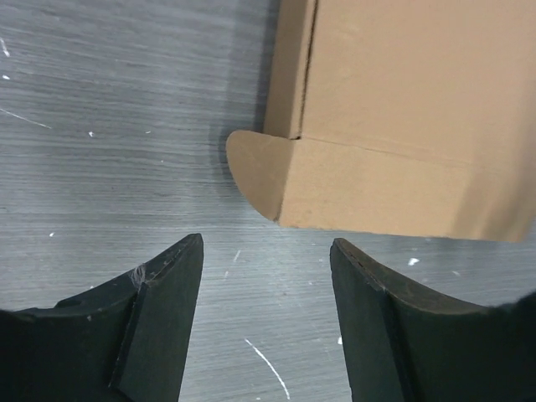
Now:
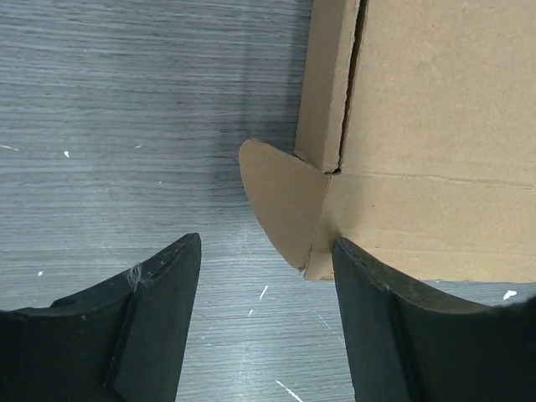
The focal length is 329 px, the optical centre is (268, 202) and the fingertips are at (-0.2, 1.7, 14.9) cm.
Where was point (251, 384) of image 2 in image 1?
[224, 343]
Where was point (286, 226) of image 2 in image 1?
[263, 185]
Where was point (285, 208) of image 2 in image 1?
[262, 172]
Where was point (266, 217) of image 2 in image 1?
[246, 185]
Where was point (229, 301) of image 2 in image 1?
[208, 264]
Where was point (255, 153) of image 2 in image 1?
[239, 139]
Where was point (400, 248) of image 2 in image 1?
[341, 203]
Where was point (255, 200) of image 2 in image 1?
[236, 173]
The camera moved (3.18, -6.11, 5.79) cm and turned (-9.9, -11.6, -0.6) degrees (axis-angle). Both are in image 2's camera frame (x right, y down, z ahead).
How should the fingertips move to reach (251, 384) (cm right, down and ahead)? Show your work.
Match in image 1: (224, 343)
Lens distortion: small
With the camera's turn undone = (224, 343) rotated by (9.9, 11.6, 0.6) degrees = (291, 279)
Parallax in y = 279 - 384 = -105 px
Pixels from centre = 279 - 202 = 77 px
Depth = (focal length · move down - pixels from centre · move ahead) / parallax = (329 · (-6.11) - 77 · 5.79) / (-105) = (-2010.19 - 445.83) / (-105) = -2456.02 / (-105) = 23.4 cm
Right of the camera ≈ -1.2 cm
Down from the camera ≈ 13.1 cm
From the fingertips = (right, down, depth) - fingertips = (-1.2, 13.1, 23.4) - (-0.2, 1.7, 14.9) = (-1.0, 11.4, 8.5) cm
Between the fingers? no
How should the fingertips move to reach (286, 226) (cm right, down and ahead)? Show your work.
Match in image 1: (263, 185)
Lens distortion: small
With the camera's turn undone = (263, 185) rotated by (9.9, 11.6, 0.6) degrees = (332, 126)
Parallax in y = 126 - 226 = -100 px
Pixels from centre = 126 - 202 = -76 px
Depth = (focal length · move down - pixels from centre · move ahead) / parallax = (329 · (-6.11) - (-76) · 5.79) / (-100) = (-2010.19 - (-440.04)) / (-100) = -1570.15 / (-100) = 15.7 cm
Right of the camera = (x - centre x) · depth / focal length = (286 - 268) · 15.7 / 329 = 0.9 cm
Down from the camera = (y - centre y) · depth / focal length = (226 - 202) · 15.7 / 329 = 1.1 cm
From the fingertips = (right, down, depth) - fingertips = (0.9, 1.1, 15.7) - (-0.2, 1.7, 14.9) = (1.1, -0.6, 0.8) cm
Between the fingers? maybe
